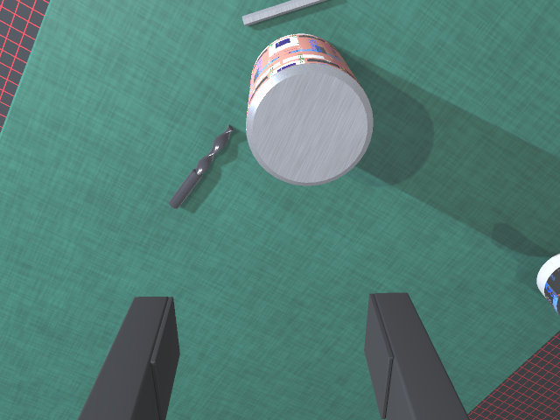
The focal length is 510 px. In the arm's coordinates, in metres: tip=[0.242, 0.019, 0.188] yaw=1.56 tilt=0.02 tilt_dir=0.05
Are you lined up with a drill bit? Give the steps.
Drill bit: pixel (199, 170)
Spot straight below the gripper: (268, 88)
Offset right in the image: about -0.056 m
Offset up in the image: about -0.093 m
Image right, in the arm's axes = (cos(yaw), sin(yaw)) = (cos(1.56), sin(1.56)) = (0.011, 1.000)
Image up, in the arm's axes = (-sin(yaw), cos(yaw)) = (-1.000, 0.011)
Move = offset right * image right + offset up * image up = -0.056 * (0.011, 1.000) + (-0.093) * (-1.000, 0.011) = (0.092, -0.057) m
New position = tip + move = (0.242, 0.019) + (0.092, -0.057) = (0.334, -0.038) m
Distance to move = sqrt(0.092^2 + (-0.057)^2) = 0.108 m
Lined up (within 0.02 m)? 0.108 >= 0.02, so no
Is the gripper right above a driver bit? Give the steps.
Driver bit: pixel (277, 10)
Spot straight below the gripper: (268, 88)
Offset right in the image: about 0.008 m
Offset up in the image: about 0.028 m
Image right, in the arm's axes = (cos(yaw), sin(yaw)) = (cos(1.56), sin(1.56)) = (0.011, 1.000)
Image up, in the arm's axes = (-sin(yaw), cos(yaw)) = (-1.000, 0.011)
Move = offset right * image right + offset up * image up = 0.008 * (0.011, 1.000) + 0.028 * (-1.000, 0.011) = (-0.028, 0.008) m
New position = tip + move = (0.242, 0.019) + (-0.028, 0.008) = (0.214, 0.027) m
Distance to move = sqrt((-0.028)^2 + 0.008^2) = 0.029 m
Lined up (within 0.02 m)? 0.029 >= 0.02, so no
